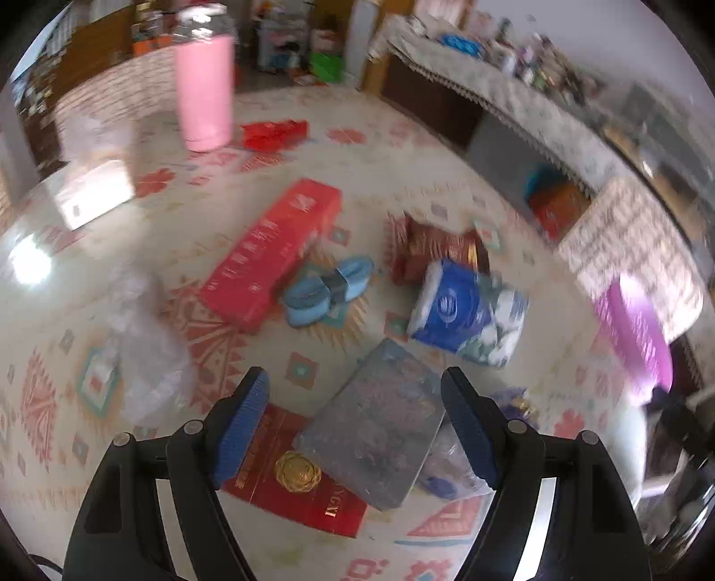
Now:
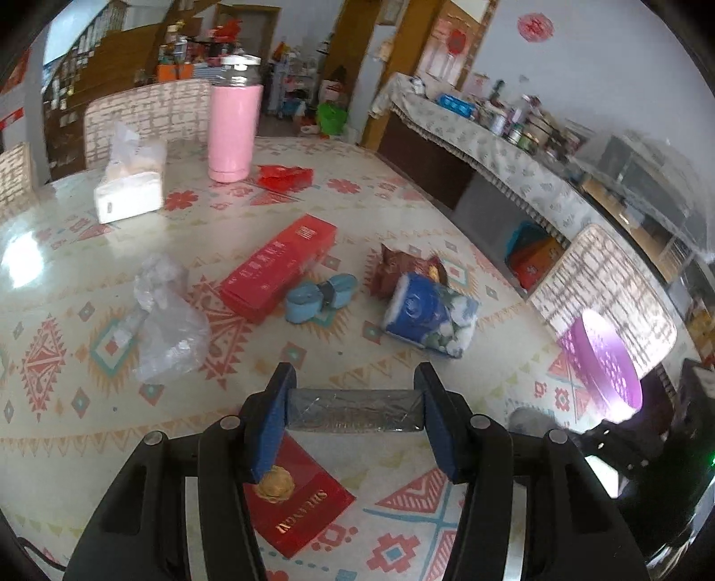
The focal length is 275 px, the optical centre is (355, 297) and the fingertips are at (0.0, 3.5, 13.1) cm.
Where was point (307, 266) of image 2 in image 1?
[308, 247]
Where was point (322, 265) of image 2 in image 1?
[328, 241]
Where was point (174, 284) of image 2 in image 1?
[145, 299]
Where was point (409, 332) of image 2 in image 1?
[442, 339]
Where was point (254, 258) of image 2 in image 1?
[240, 249]
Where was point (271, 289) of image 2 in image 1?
[263, 289]
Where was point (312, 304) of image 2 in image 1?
[316, 306]
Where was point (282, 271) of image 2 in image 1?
[276, 261]
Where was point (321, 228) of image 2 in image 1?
[322, 195]
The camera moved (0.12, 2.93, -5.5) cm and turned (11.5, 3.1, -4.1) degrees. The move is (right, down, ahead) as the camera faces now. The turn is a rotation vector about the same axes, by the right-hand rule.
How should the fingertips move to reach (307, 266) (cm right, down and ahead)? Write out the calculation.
Same point in image 1: (308, 247)
Lens distortion: small
Corrected for the turn = (308, 247) rotated by (-11.5, -3.1, 4.1) degrees = (295, 299)
Disparity in y = 299 − 266 = 33 px
Pixels from centre = 299 − 297 = 2 px
Depth = (focal length × move down − pixels from centre × move ahead) ÷ disparity = (275 × 2.93 − 2 × (-5.5)) ÷ 33 = (805.75 − (-11)) ÷ 33 = 816.75 ÷ 33 = 24.8 cm
Right of the camera = (x − centre x) × depth ÷ focal length = (307 − 355) × 24.8 ÷ 275 = -4.3 cm
Down from the camera = (y − centre y) × depth ÷ focal length = (266 − 297) × 24.8 ÷ 275 = -2.8 cm
Offset = (right, down, depth) − fingertips = (-4.3, -2.8, 24.8) − (0.0, 3.5, 13.1) = (-4.3, -6.3, 11.7) cm
Between the fingers? no
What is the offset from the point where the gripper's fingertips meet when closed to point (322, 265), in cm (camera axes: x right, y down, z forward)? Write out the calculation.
Same point in image 1: (328, 241)
Lens distortion: small
Corrected for the turn = (328, 241) rotated by (-11.5, -3.1, 4.1) degrees = (316, 294)
Disparity in y = 294 − 265 = 29 px
Pixels from centre = 294 − 297 = -3 px
Depth = (focal length × move down − pixels from centre × move ahead) ÷ disparity = (275 × 2.93 − (-3) × (-5.5)) ÷ 29 = (805.75 − 16.5) ÷ 29 = 789.25 ÷ 29 = 27.2 cm
Right of the camera = (x − centre x) × depth ÷ focal length = (322 − 355) × 27.2 ÷ 275 = -3.3 cm
Down from the camera = (y − centre y) × depth ÷ focal length = (265 − 297) × 27.2 ÷ 275 = -3.2 cm
Offset = (right, down, depth) − fingertips = (-3.3, -3.2, 27.2) − (0.0, 3.5, 13.1) = (-3.3, -6.7, 14.1) cm
Between the fingers? no
